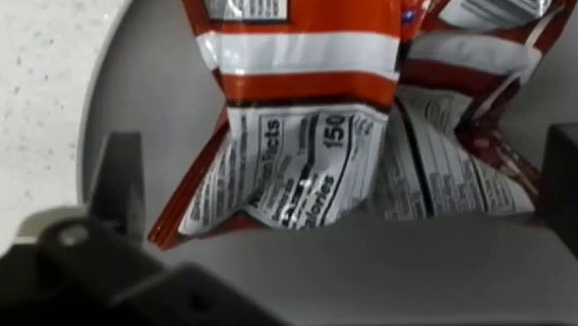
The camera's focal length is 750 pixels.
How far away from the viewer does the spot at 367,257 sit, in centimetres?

about 31 cm

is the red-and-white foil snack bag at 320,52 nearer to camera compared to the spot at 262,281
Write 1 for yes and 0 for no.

1

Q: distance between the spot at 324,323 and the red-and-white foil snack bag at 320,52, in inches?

about 5 in

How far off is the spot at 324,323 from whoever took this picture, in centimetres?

about 31 cm

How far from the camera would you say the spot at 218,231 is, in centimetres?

about 24 cm

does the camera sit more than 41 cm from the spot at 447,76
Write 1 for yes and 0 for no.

0

